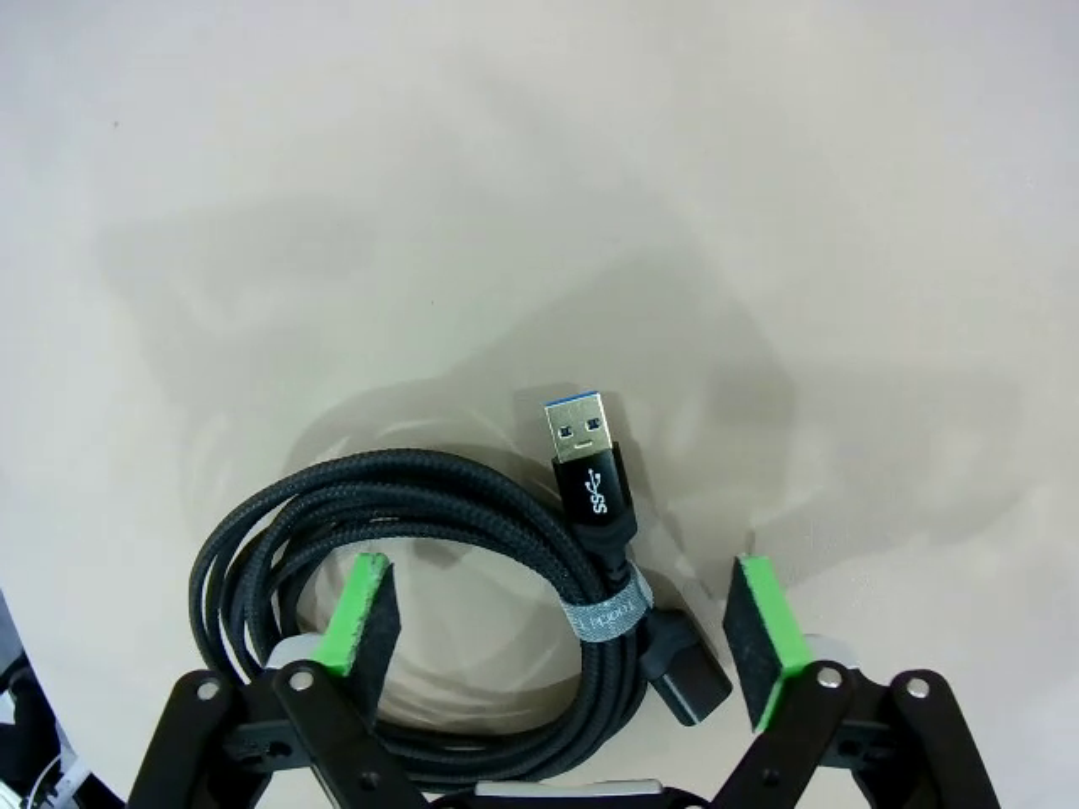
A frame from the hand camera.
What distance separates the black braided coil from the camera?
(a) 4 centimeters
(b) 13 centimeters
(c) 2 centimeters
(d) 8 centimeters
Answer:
(b) 13 centimeters
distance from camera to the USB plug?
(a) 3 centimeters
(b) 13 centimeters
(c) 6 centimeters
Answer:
(b) 13 centimeters
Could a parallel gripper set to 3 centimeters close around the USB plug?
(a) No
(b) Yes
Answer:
(b) Yes
